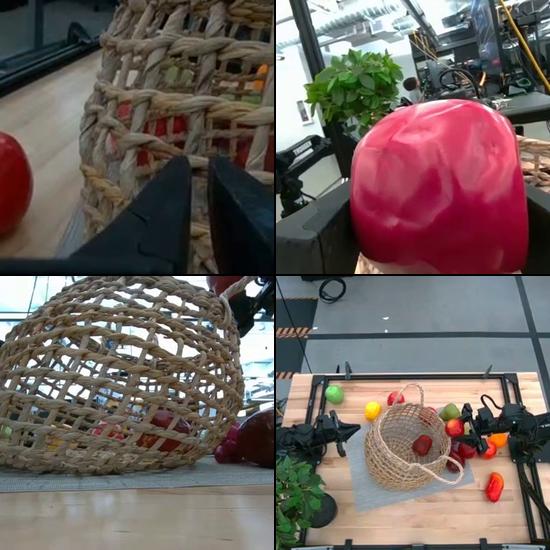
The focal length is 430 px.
**Question:** If I'm looking through this camera, how far away is point (220, 242)?
(1) 22 mm
(2) 35 mm
(3) 57 mm
(4) 92 mm
**Answer:** 4

**Question:** What's the as-the-crow-flies distance from point (232, 166) to point (210, 181)?
**Answer:** 7 mm

**Question:** Where along the depth axis is point (210, 181), counting from the camera?
(1) 23 mm
(2) 49 mm
(3) 11 mm
(4) 102 mm
**Answer:** 4

**Question:** what depth is point (11, 83) at
(1) 381 mm
(2) 544 mm
**Answer:** 2

